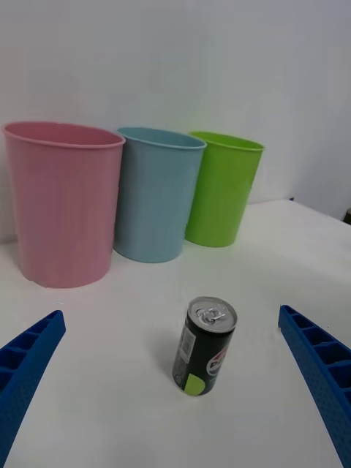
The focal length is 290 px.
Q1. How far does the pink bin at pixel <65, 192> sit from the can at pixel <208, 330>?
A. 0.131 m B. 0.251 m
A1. B

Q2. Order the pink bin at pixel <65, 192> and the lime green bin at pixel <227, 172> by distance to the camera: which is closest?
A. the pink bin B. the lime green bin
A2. A

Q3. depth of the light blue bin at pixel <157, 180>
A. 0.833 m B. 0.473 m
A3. B

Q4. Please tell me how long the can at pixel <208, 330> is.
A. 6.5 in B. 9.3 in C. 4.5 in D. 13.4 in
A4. C

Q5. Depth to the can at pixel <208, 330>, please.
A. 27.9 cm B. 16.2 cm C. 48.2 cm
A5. A

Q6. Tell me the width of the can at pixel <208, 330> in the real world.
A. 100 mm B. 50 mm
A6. B

